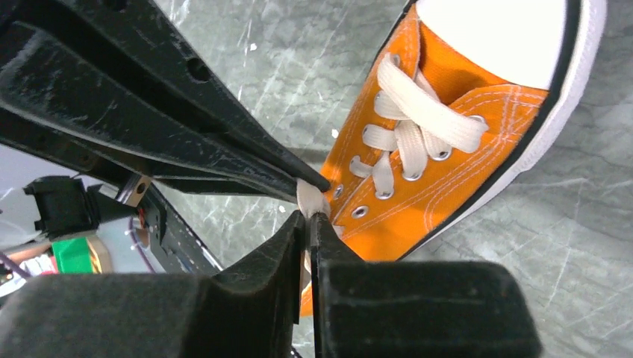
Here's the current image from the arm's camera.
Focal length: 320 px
From the tips of the fingers, how far is it to the small orange sneaker at (473, 89)?
1) 5 centimeters
2) 9 centimeters
Answer: 2) 9 centimeters
